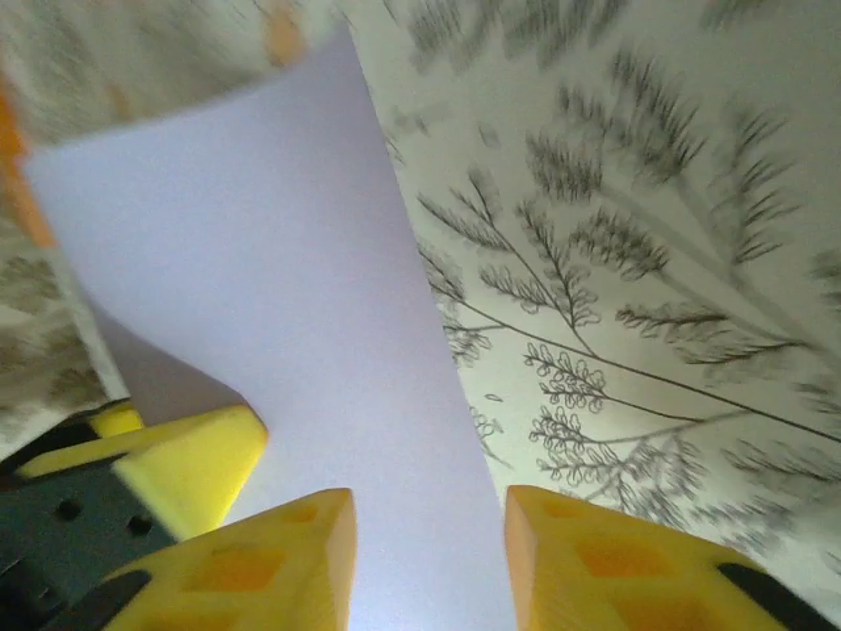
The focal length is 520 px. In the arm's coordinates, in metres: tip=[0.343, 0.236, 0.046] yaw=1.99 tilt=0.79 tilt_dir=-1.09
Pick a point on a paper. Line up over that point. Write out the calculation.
Paper: pixel (238, 230)
Spot straight below the gripper: (542, 418)
Error right in the image ≈ -0.090 m
Error up in the image ≈ 0.030 m
Image right, in the arm's axes = (cos(yaw), sin(yaw)) = (cos(1.99), sin(1.99)) = (-0.407, 0.913)
Image up, in the arm's axes = (-sin(yaw), cos(yaw)) = (-0.913, -0.407)
Move = error right × image right + error up × image up = -0.090 × (-0.407, 0.913) + 0.030 × (-0.913, -0.407) = (0.009, -0.094) m
New position = tip + move = (0.343, 0.236) + (0.009, -0.094) = (0.352, 0.142) m
Distance to move = √(0.009² + (-0.094)²) = 0.094 m
Lined up to begin with (within 0.02 m)? 0.094 ≥ 0.02, so no
